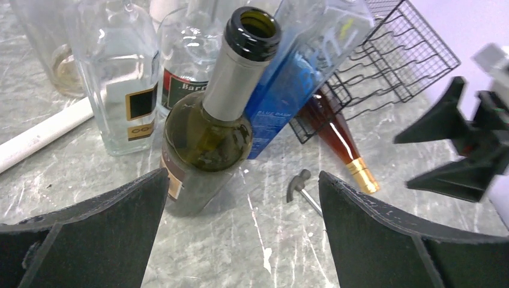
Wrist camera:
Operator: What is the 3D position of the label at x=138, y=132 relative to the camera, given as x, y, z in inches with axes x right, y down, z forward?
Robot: (-5.6, -0.7, 12.6)
